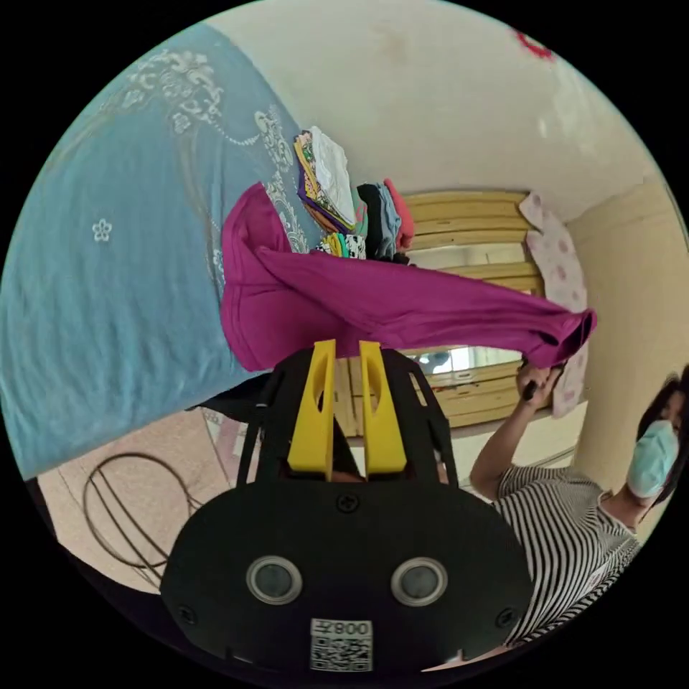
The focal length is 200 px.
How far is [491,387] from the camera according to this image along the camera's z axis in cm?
208.1

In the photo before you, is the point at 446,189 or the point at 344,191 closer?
the point at 344,191

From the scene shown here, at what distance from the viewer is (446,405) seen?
2.198 metres

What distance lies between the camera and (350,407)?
99.15 inches

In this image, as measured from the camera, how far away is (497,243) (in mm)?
1695

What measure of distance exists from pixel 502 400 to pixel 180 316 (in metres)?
2.982

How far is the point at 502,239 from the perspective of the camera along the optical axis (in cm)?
165.3

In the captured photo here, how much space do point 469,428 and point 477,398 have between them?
433 mm

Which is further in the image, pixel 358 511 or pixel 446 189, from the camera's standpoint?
pixel 446 189

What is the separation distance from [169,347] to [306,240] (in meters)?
0.839

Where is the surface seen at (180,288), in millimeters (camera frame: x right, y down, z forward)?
(-290, -109, 269)

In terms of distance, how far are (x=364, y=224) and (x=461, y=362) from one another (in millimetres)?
1773

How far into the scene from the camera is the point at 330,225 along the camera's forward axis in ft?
3.598

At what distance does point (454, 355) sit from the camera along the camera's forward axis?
2.109 meters

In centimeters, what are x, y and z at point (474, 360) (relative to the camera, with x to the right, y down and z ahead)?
(149.7, 11.7, 207.6)

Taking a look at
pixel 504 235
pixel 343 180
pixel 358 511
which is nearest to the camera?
pixel 358 511

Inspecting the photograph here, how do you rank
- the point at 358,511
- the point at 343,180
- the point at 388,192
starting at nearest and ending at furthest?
1. the point at 358,511
2. the point at 343,180
3. the point at 388,192

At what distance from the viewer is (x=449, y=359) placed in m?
2.123

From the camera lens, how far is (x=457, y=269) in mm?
1914

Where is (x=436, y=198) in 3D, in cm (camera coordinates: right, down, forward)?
(102.1, -173.9, 177.8)

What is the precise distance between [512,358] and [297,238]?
2643mm

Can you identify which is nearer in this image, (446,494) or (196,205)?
(446,494)

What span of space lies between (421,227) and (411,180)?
21.39 inches
